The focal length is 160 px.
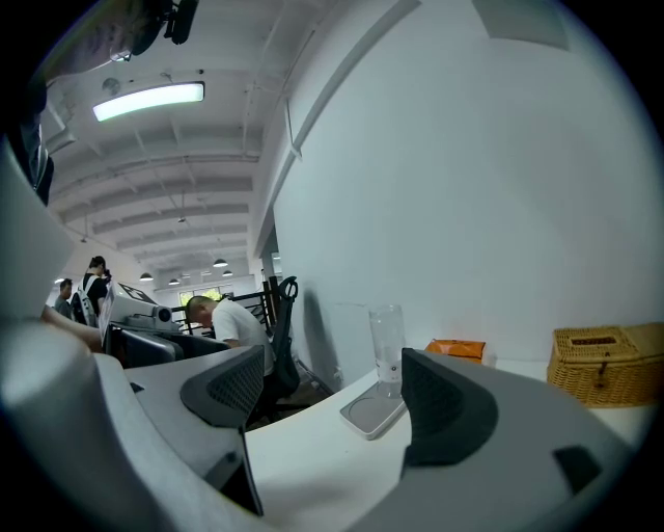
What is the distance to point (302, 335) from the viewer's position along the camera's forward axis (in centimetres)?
165.6

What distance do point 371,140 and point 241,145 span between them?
261.6 centimetres

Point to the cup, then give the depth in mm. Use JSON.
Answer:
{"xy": [387, 345], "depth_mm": 273}

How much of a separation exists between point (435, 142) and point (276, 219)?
1930mm

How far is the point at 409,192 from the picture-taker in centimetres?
43.7

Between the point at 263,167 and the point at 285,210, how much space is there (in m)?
1.309

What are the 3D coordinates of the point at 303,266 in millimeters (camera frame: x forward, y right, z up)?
(1320, -249, 1)

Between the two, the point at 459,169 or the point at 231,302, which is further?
the point at 231,302

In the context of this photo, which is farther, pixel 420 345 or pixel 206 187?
pixel 206 187

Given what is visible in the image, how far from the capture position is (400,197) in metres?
0.465

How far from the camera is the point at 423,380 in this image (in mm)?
60

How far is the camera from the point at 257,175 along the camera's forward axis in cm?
253.1

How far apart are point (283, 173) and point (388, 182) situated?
1281mm

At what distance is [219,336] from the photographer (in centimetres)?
68.0

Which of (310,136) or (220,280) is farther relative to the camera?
(220,280)

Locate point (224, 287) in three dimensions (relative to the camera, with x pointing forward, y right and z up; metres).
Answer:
(4.226, -3.307, -0.631)

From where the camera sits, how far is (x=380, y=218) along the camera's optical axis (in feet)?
1.830

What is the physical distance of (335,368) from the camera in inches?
41.89
